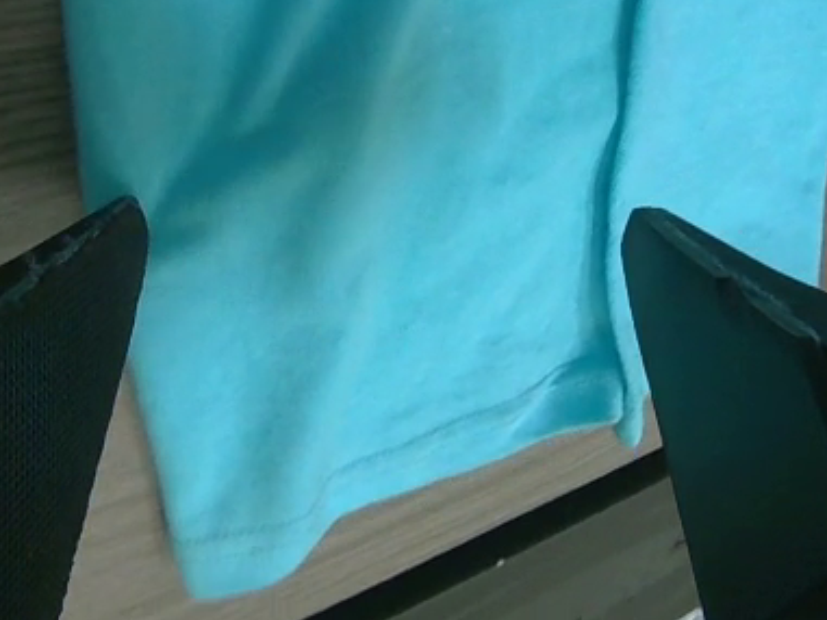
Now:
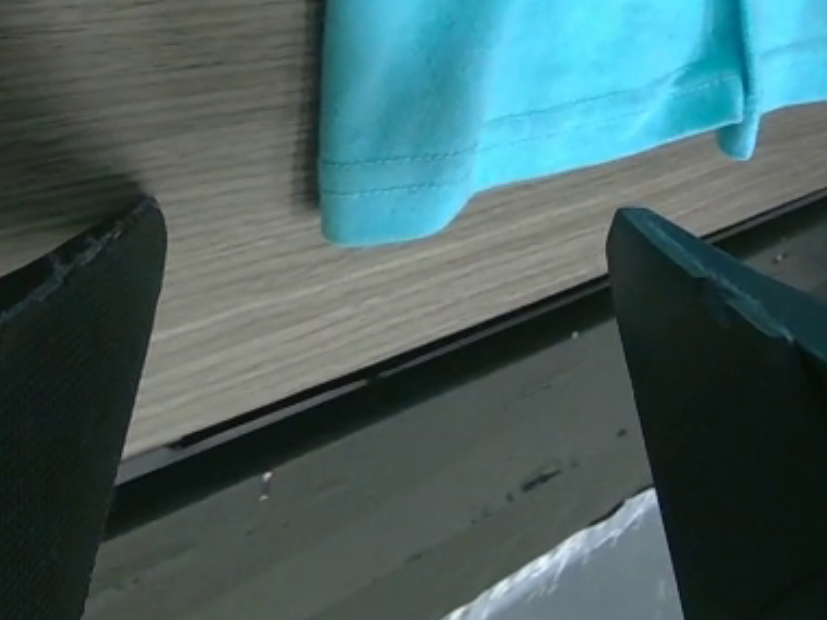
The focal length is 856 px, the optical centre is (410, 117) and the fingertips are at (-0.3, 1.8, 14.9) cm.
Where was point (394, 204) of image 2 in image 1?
[238, 565]
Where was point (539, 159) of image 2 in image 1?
[400, 482]
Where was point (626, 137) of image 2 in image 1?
[497, 445]
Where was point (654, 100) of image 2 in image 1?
[528, 405]
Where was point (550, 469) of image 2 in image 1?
out of view
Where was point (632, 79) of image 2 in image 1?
[498, 395]
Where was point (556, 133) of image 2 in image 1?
[415, 460]
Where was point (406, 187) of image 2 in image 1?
[248, 552]
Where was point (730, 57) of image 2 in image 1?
[608, 358]
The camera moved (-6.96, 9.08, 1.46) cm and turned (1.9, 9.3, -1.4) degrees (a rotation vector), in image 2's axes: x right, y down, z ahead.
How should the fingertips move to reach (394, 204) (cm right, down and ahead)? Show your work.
In image 1: (238, 565)
Lens distortion: small
Without the rotation = (238, 565) rotated by (-1.9, -9.3, 1.4) degrees = (70, 619)
Parallax in y = 619 − 204 = 415 px
Pixels from centre = 619 − 117 = 502 px
Depth = (focal length × move down − pixels from centre × move ahead) / parallax = (856 × 9.08 − 502 × 1.46) / 415 = (7772.48 − 732.92) / 415 = 7039.56 / 415 = 17.0 cm
Right of the camera = (x − centre x) × depth / focal length = (394 − 410) × 17.0 / 856 = -0.3 cm
Down from the camera = (y − centre y) × depth / focal length = (204 − 117) × 17.0 / 856 = 1.7 cm
Offset = (right, down, depth) − fingertips = (-0.3, 1.7, 17.0) − (-0.3, 1.8, 14.9) = (0.0, -0.1, 2.1) cm
Between the fingers? maybe
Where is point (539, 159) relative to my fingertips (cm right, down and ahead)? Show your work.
In image 1: (400, 482)
Lens distortion: small
Without the rotation = (400, 482) rotated by (-1.9, -9.3, 1.4) degrees = (249, 520)
Parallax in y = 520 − 159 = 361 px
Pixels from centre = 520 − 117 = 403 px
Depth = (focal length × move down − pixels from centre × move ahead) / parallax = (856 × 9.08 − 403 × 1.46) / 361 = (7772.48 − 588.38) / 361 = 7184.1 / 361 = 19.9 cm
Right of the camera = (x − centre x) × depth / focal length = (539 − 410) × 19.9 / 856 = 3.0 cm
Down from the camera = (y − centre y) × depth / focal length = (159 − 117) × 19.9 / 856 = 1.0 cm
Offset = (right, down, depth) − fingertips = (3.0, 1.0, 19.9) − (-0.3, 1.8, 14.9) = (3.3, -0.8, 5.0) cm
Between the fingers? no
